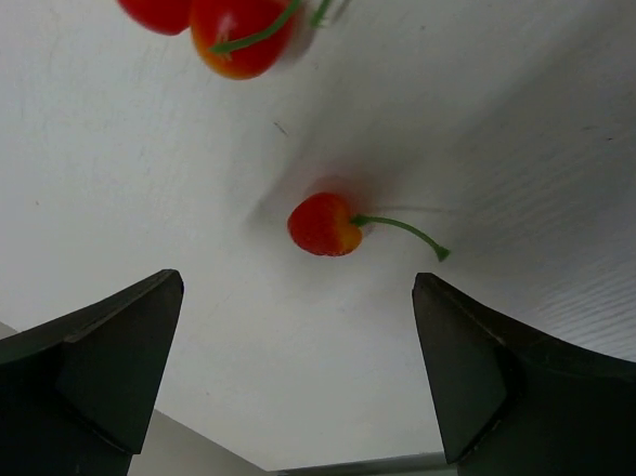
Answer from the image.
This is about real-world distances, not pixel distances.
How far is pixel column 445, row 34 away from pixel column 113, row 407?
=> 12.0cm
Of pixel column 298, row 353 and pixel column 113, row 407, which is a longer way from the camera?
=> Pixel column 298, row 353
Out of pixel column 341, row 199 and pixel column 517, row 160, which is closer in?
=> Pixel column 517, row 160
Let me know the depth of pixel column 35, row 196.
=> 22.5cm
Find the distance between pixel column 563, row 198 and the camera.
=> 12.3cm
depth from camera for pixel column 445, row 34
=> 10.1cm
